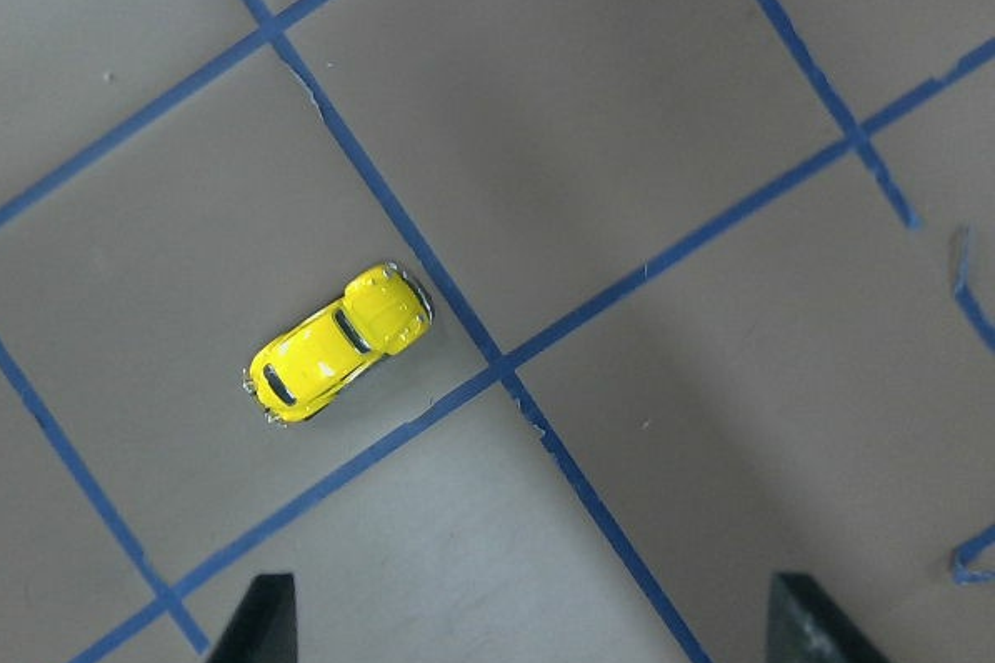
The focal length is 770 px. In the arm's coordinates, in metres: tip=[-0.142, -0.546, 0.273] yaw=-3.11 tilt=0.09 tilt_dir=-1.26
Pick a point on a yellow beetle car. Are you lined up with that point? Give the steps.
Yellow beetle car: at (382, 315)
Spot straight below the gripper: (505, 401)
Error right in the picture ≈ -0.066 m
Error up in the picture ≈ 0.052 m
Picture right, in the arm's axes = (cos(yaw), sin(yaw)) = (cos(-3.11), sin(-3.11)) = (-1.000, -0.032)
Picture up, in the arm's axes = (-sin(yaw), cos(yaw)) = (0.032, -1.000)
Move = error right · picture right + error up · picture up = -0.066 · (-1.000, -0.032) + 0.052 · (0.032, -1.000) = (0.068, -0.050) m
Goal = tip + move = (-0.142, -0.546) + (0.068, -0.050) = (-0.074, -0.596) m
Length of the move = √(0.068² + (-0.050)²) = 0.084 m
Lined up (within 0.02 m)? 0.084 ≥ 0.02, so no
